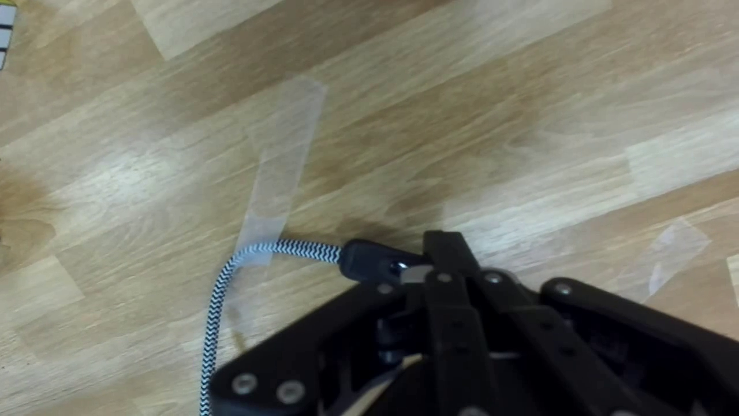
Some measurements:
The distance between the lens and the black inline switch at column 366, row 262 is 17.6 centimetres.
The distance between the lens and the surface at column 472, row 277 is 13.0 centimetres.
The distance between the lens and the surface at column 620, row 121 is 16.4 centimetres.
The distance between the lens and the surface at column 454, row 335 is 9.3 centimetres.
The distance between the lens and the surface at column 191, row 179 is 18.4 centimetres.
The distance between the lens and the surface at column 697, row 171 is 16.9 centimetres.
